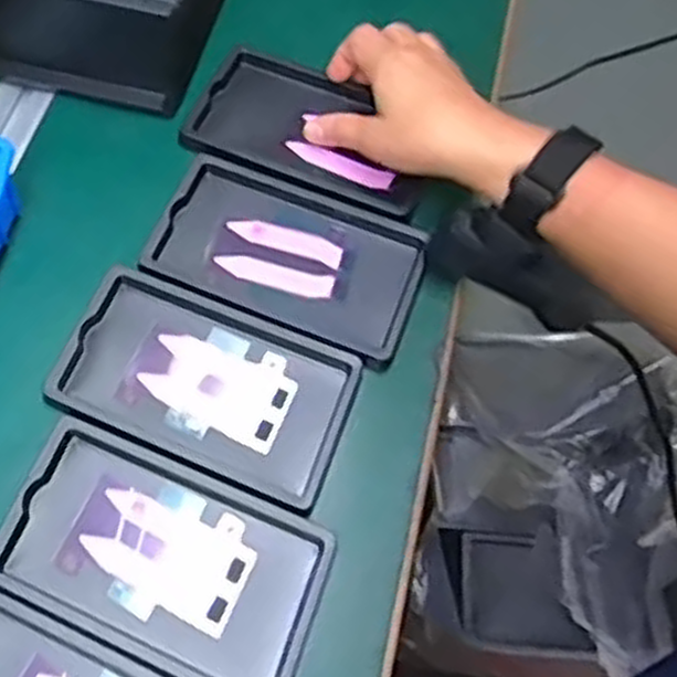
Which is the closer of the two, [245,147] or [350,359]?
[350,359]

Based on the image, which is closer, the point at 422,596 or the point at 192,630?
the point at 192,630

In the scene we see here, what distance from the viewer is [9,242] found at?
0.523 meters

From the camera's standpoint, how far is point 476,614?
830mm

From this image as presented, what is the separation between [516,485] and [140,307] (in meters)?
0.441

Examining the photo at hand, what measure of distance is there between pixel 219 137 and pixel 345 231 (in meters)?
0.104

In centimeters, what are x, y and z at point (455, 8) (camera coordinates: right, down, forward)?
(9.3, -26.6, 69.5)

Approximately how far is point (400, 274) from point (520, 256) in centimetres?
7.0

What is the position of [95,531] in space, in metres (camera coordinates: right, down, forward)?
(-0.128, 0.101, 0.458)

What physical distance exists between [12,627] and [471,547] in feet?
1.608

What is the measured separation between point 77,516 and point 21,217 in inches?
7.83

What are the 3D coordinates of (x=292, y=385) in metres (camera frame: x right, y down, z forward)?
(-0.028, 0.025, 0.504)

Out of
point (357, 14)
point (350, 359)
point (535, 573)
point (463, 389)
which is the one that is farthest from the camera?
point (463, 389)

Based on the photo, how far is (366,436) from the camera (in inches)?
19.80

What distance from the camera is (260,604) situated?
457 millimetres

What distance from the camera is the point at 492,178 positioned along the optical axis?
50.2 centimetres

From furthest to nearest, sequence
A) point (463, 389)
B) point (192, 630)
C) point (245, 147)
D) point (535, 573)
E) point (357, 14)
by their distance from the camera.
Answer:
1. point (463, 389)
2. point (535, 573)
3. point (357, 14)
4. point (245, 147)
5. point (192, 630)

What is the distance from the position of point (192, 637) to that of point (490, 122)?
31.7 cm

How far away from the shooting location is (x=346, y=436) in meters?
0.496

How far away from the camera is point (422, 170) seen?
0.524 meters

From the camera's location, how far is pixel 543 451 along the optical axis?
32.62 inches

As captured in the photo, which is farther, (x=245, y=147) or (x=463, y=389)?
(x=463, y=389)

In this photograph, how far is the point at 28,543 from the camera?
449 millimetres
